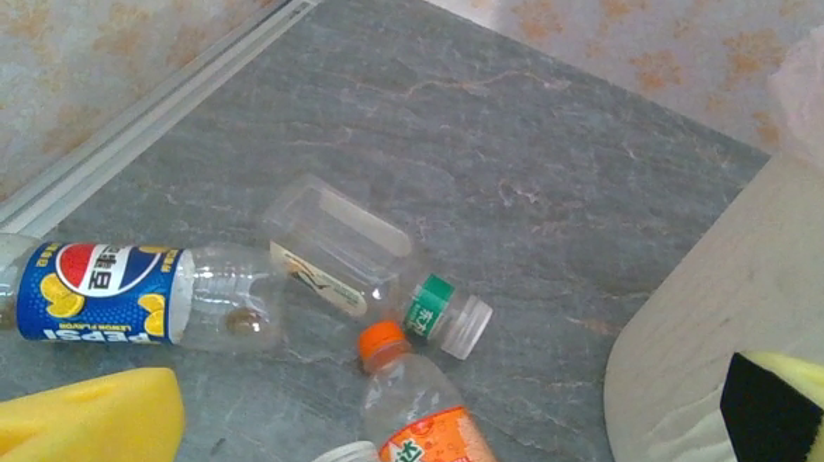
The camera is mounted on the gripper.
Question: Moving the gripper left: does that take it toward the orange-label bottle at pixel (423,445)?
[A] No [B] Yes
Answer: [B]

Question: If the Pepsi bottle at pixel (106,292) stays put, which way does the orange-label bottle at pixel (423,445) go to reach it, right or left?
[A] right [B] left
Answer: [B]

Question: quick one: in the image, would the orange-label bottle at pixel (423,445) go down or up to get to the Pepsi bottle at pixel (106,292)?
[A] up [B] down
Answer: [A]

